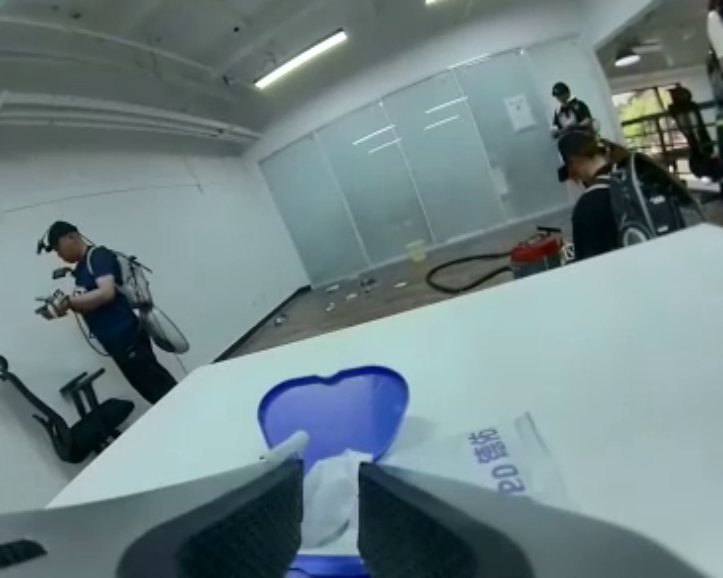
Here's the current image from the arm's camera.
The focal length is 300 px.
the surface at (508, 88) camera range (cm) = 353
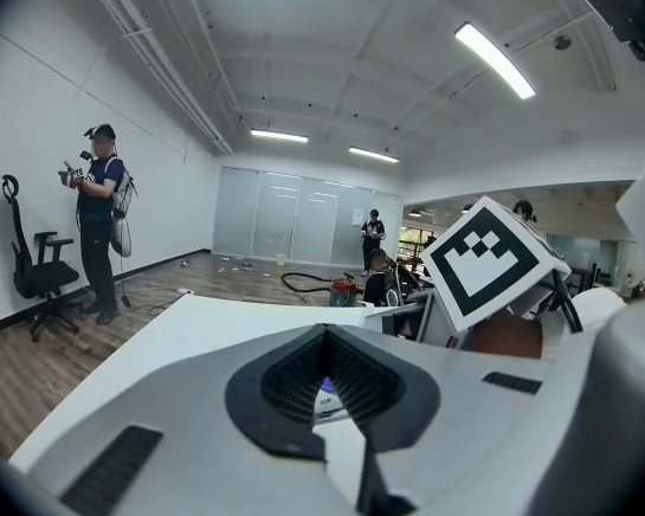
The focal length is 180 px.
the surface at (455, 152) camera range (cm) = 298
